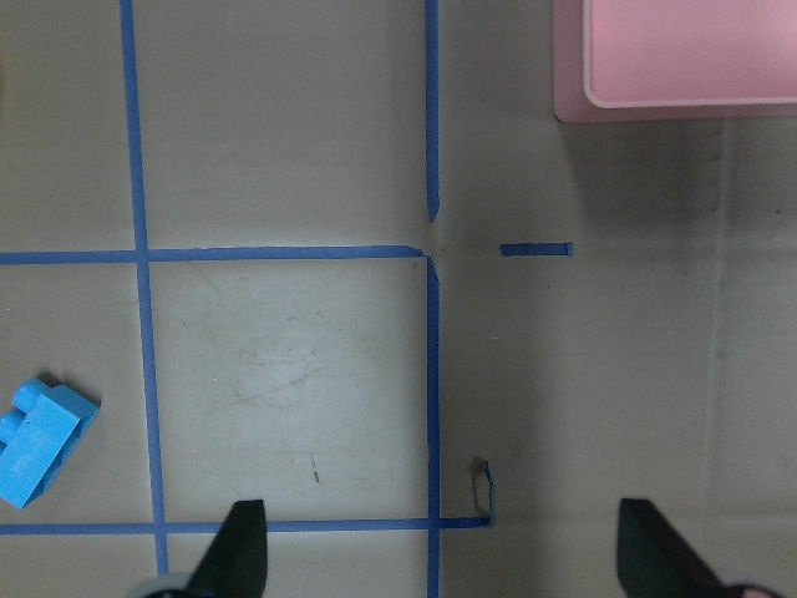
I need to know whether the blue block at <40, 432> is less than 0.93 meters from the hand's fingertips.
yes

